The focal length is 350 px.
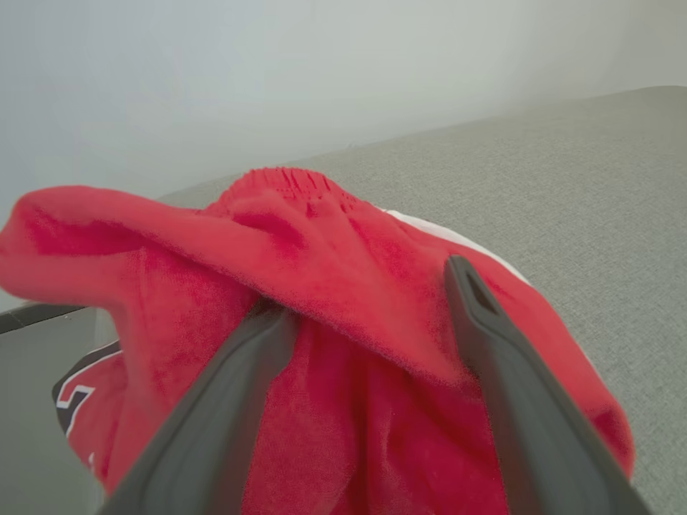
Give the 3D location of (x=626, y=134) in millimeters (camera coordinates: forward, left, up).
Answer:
(440, -357, 156)

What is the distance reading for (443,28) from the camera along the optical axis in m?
0.651

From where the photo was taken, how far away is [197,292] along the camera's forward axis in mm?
101

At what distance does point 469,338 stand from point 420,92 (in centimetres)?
72.6

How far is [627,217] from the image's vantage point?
32.0 centimetres

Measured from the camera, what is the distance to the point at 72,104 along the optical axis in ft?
1.732

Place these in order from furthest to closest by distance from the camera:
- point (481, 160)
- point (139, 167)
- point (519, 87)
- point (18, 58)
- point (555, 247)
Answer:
point (519, 87) → point (139, 167) → point (18, 58) → point (481, 160) → point (555, 247)

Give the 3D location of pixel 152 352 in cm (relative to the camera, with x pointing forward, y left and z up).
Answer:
(9.6, 5.2, -2.6)

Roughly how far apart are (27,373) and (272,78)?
73.0cm

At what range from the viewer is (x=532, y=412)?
6.3 cm

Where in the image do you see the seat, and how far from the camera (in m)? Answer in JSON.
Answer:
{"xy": [648, 236], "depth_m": 0.301}

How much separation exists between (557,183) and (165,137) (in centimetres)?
57.6

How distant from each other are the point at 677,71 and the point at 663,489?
3.927 ft

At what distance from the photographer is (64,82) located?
0.510m

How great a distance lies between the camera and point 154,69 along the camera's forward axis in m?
0.541

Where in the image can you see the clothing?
(342, 300)

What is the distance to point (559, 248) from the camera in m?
0.297

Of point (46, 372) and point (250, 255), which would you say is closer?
point (250, 255)

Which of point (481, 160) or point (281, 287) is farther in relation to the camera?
point (481, 160)
